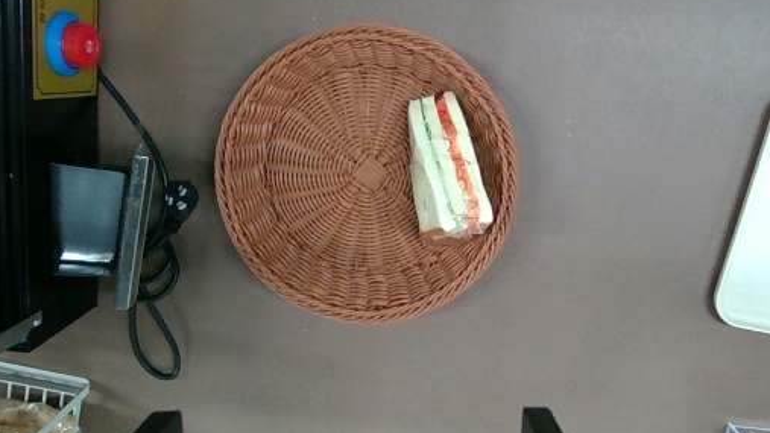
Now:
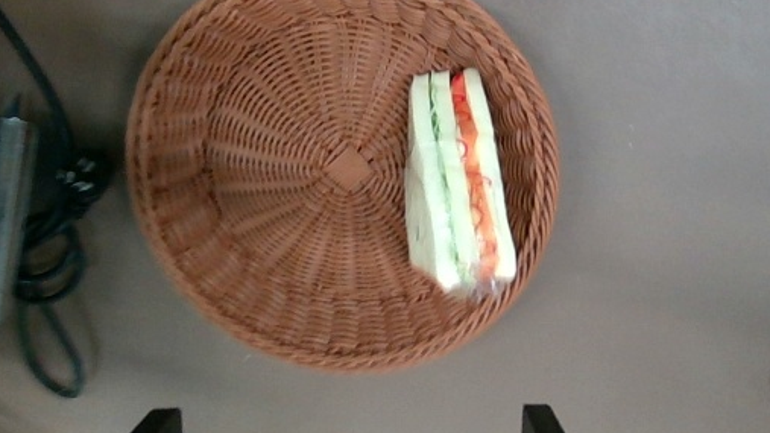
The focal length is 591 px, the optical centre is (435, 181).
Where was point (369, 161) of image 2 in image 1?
[384, 165]
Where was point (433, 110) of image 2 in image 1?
[425, 121]
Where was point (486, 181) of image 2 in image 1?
[466, 162]
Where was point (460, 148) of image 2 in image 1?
[447, 143]
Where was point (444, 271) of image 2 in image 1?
[444, 220]
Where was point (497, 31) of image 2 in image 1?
[462, 62]
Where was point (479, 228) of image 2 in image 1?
[465, 192]
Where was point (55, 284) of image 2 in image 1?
[157, 286]
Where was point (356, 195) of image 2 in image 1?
[376, 191]
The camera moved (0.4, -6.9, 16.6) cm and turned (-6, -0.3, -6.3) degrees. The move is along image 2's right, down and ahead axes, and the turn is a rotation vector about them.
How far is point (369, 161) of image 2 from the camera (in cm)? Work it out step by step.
In image 1: (384, 165)
Lens distortion: small
Corrected for the turn = (384, 165) rotated by (6, 0.3, 6.3) degrees = (392, 97)
Shift in y = 97 - 161 = -64 px
Pixels from centre = 97 - 181 = -84 px
Depth = (focal length · move down - pixels from centre · move ahead) / shift = (591 · (-6.9) - (-84) · 16.6) / (-64) = (-4077.9 - (-1394.4)) / (-64) = -2683.5 / (-64) = 41.9 cm
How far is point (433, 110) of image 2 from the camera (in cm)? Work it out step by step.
In image 1: (425, 121)
Lens distortion: small
Corrected for the turn = (425, 121) rotated by (6, 0.3, 6.3) degrees = (438, 57)
Shift in y = 57 - 110 = -53 px
Pixels from centre = 57 - 181 = -124 px
Depth = (focal length · move down - pixels from centre · move ahead) / shift = (591 · (-6.9) - (-124) · 16.6) / (-53) = (-4077.9 - (-2058.4)) / (-53) = -2019.5 / (-53) = 38.1 cm
